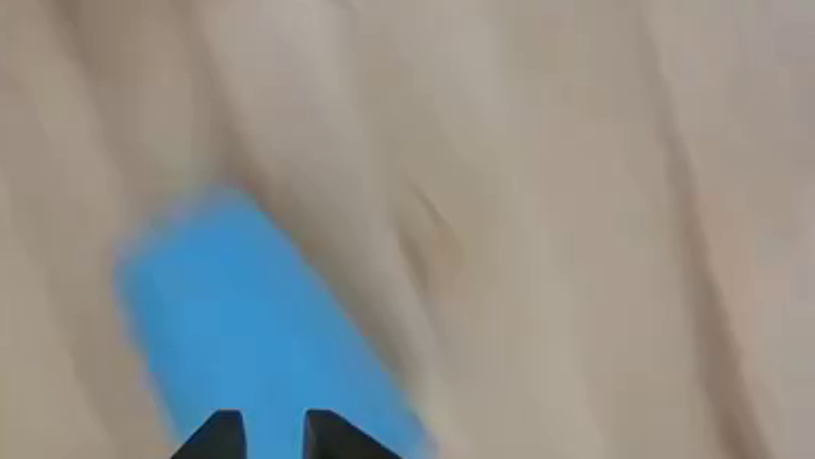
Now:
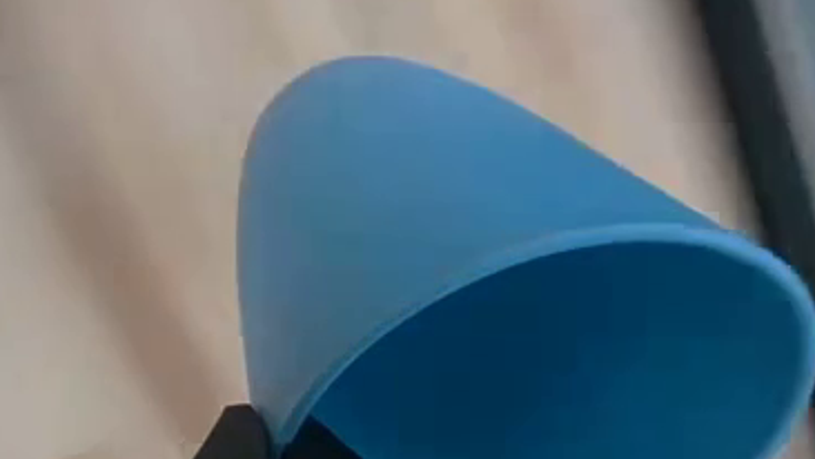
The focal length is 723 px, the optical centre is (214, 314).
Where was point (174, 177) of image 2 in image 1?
out of view
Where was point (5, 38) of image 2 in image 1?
out of view
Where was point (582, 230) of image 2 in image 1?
out of view
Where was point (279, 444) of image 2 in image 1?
on the gripper
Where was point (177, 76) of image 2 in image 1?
out of view
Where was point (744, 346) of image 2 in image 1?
out of view
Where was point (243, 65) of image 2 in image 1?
out of view
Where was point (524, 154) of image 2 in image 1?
out of view
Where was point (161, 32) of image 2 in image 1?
out of view
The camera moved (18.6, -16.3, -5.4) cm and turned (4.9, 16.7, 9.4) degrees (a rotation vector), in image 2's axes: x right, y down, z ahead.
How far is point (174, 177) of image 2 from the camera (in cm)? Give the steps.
In image 1: out of view, so can't triangulate
Estimated depth ≈ 29.6 cm
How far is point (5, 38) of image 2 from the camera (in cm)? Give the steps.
In image 1: out of view, so can't triangulate
Estimated depth ≈ 27.9 cm
